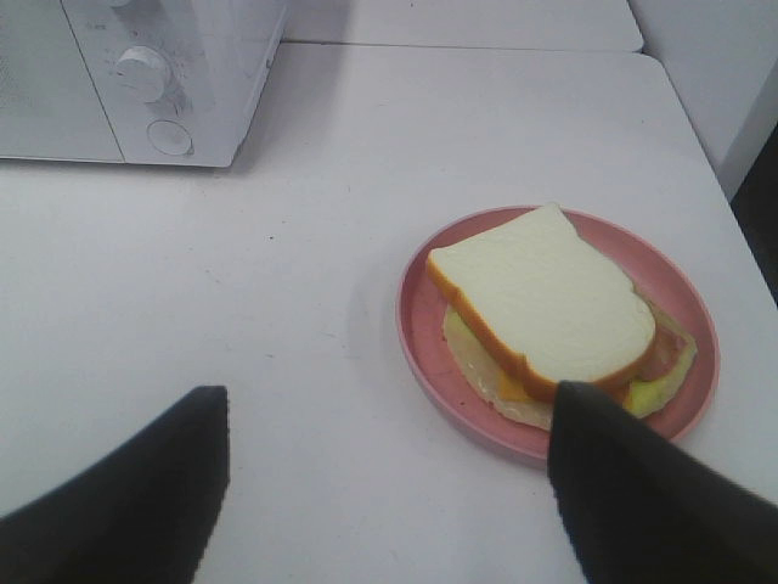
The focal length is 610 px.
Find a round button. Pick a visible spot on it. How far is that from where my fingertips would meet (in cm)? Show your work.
Where the fingertips would meet: at (389, 426), depth ≈ 12.0 cm
Round button: at (168, 136), depth ≈ 50.4 cm
Ahead = object depth − fingertip depth = 50.4 − 12.0 = 38.4 cm
Right of the fingertips ≈ -18.2 cm
Down from the fingertips ≈ -14.0 cm
Distance = √(ahead² + right² + down²) = √(38.4² + (-18.2)² + (-14.0)²) = 44.7 cm
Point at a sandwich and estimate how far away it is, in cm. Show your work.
Position in the image: (543, 310)
Opposite edges: (458, 242), (638, 416)
Size in the image = √((638 − 458)² + (416 − 242)²) = 250 px
True size ≈ 15.5 cm
Depth = focal length × true size ÷ size in the image = 610 × 15.5 ÷ 250 = 37.8 cm
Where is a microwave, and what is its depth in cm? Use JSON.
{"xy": [136, 82], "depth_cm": 44.6}
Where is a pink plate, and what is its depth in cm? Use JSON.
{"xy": [654, 274], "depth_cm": 45.5}
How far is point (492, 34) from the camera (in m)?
0.72
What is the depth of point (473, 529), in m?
0.34
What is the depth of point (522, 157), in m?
0.57
